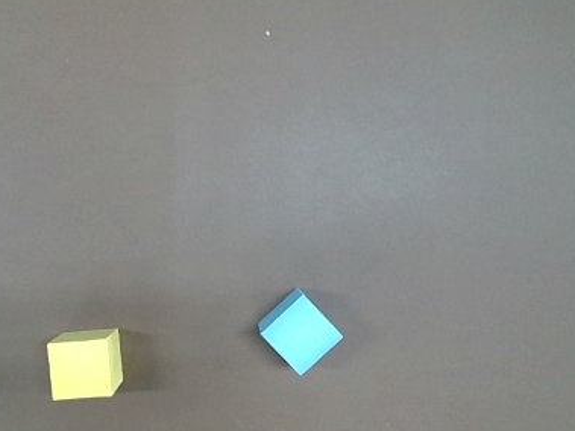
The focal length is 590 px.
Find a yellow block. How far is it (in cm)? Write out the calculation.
Location: (82, 357)
Endpoints: (82, 331), (87, 396)
Apparent size = √((87 − 82)² + (396 − 331)²) = 65 px
Actual size ≈ 6.7 cm
Distance from the camera = focal length × actual size / apparent size = 590 × 6.7 / 65 = 60.8 cm
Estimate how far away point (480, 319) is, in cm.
64.4
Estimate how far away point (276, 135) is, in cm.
63.8
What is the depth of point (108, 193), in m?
0.647
